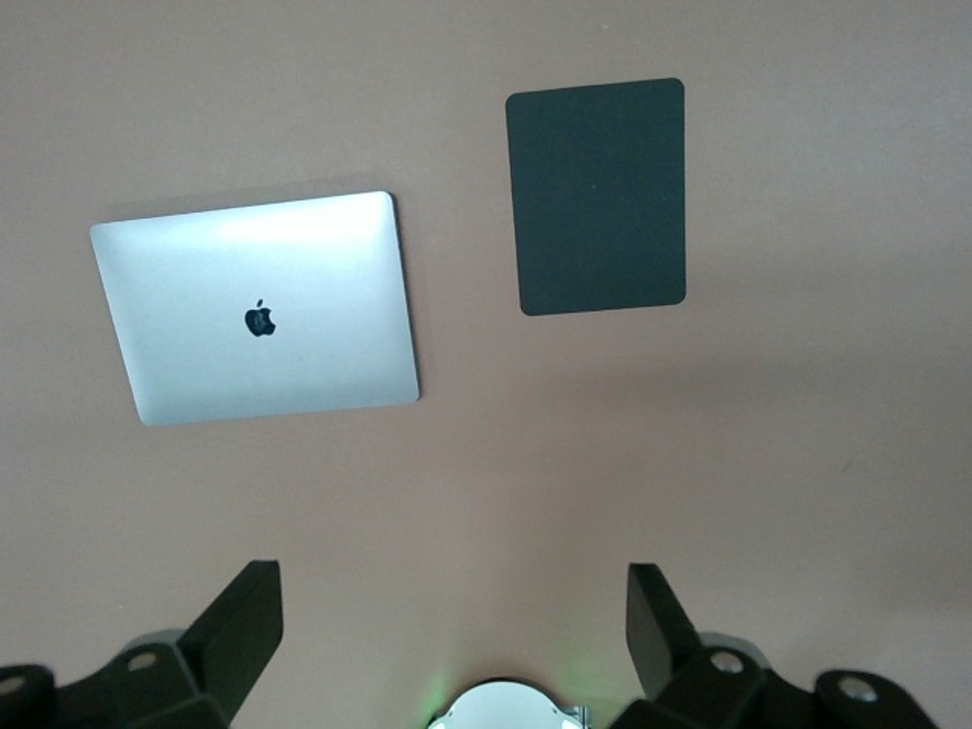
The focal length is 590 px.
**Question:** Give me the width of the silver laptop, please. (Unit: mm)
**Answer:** 212 mm

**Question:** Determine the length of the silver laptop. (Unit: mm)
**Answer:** 305 mm

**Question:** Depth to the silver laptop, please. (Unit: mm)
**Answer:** 595 mm

